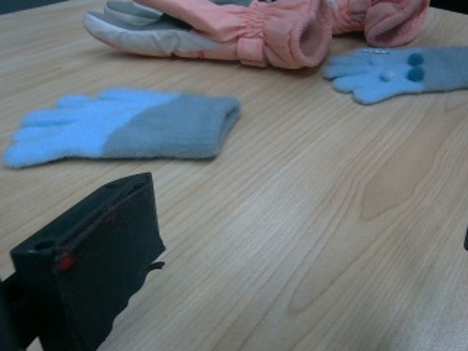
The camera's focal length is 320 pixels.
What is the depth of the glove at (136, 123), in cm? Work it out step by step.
Physical size ≈ 13.6 cm
Edge pixels: (19, 130), (235, 118)
Apparent size = √((235 − 19)² + (130 − 118)²) = 216 px
Depth = focal length × physical size ÷ apparent size = 320 × 13.6 ÷ 216 = 20.1 cm
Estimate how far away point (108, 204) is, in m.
0.069
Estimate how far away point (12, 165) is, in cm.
17.8
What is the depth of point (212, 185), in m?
0.173
